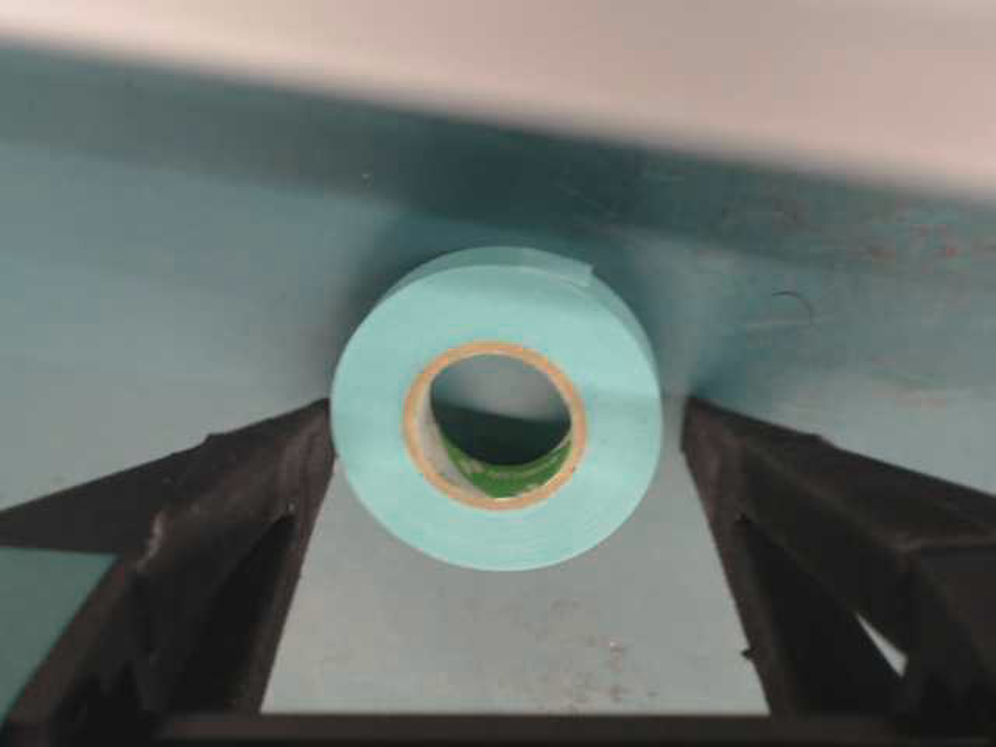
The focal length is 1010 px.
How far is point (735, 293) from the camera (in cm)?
15.8
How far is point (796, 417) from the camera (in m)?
0.165
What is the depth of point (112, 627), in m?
0.089
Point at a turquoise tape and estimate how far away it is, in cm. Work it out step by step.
Location: (540, 302)
Endpoints: (333, 408), (660, 408)
Apparent size = 660 − 333 = 327 px
True size ≈ 5.2 cm
Distance from the camera = focal length × true size ÷ apparent size = 1010 × 5.2 ÷ 327 = 16.1 cm
